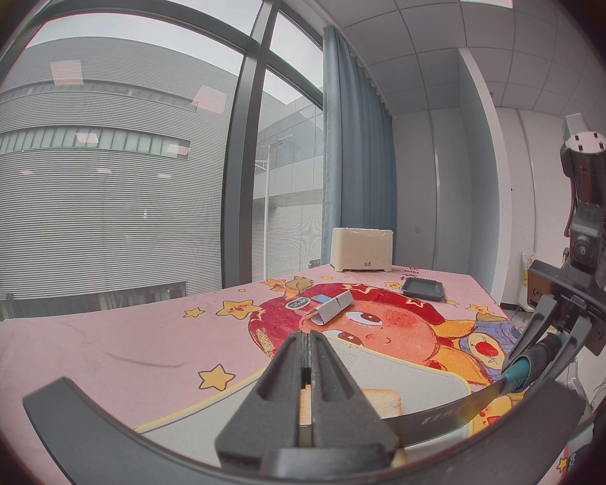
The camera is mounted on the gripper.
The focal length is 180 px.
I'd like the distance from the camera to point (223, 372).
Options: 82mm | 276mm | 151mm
151mm
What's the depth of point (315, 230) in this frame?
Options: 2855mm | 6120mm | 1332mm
1332mm
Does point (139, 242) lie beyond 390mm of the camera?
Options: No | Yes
Yes
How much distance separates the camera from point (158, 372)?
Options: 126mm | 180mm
126mm
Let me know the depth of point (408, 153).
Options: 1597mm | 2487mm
2487mm
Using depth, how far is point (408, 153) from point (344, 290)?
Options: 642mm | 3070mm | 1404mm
3070mm
